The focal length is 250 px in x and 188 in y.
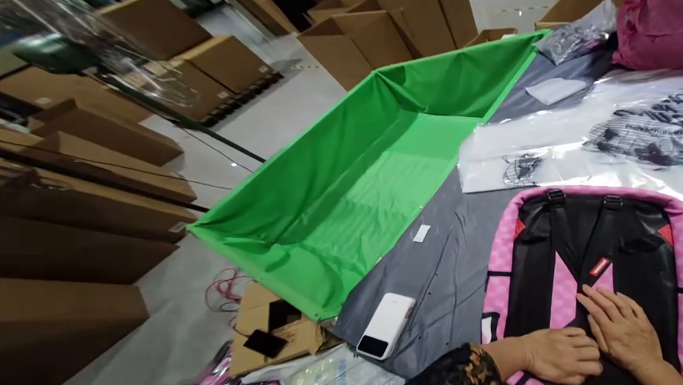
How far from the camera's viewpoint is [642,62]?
1.586 ft

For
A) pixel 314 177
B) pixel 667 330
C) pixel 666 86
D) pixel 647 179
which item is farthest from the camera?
pixel 314 177

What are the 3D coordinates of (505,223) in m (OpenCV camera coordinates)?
(0.274, 0.073, 0.400)

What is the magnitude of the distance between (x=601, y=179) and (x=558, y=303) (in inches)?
15.51

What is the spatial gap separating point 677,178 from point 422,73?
1.748 m

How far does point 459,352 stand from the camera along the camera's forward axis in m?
0.267

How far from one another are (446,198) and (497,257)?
0.969ft

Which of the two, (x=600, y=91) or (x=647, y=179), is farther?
(x=600, y=91)

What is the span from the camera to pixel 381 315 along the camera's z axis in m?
0.549

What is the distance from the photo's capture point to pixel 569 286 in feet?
0.993

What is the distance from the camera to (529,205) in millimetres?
406

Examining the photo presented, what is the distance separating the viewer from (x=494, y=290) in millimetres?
366

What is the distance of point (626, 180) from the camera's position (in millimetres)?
360

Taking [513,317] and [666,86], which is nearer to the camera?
[513,317]

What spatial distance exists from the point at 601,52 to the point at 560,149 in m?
0.598

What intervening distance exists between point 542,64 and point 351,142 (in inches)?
59.91

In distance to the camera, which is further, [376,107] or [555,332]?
[376,107]

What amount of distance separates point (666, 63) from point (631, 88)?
12.2 cm

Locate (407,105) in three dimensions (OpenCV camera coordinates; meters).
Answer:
(0.476, -0.942, 2.153)

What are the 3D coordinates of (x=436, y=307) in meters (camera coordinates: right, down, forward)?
(0.168, 0.319, 0.495)

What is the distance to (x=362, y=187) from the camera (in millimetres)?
1946

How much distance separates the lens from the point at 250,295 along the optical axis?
1.463 m

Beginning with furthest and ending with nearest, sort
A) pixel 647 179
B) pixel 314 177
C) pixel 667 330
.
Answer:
pixel 314 177, pixel 647 179, pixel 667 330
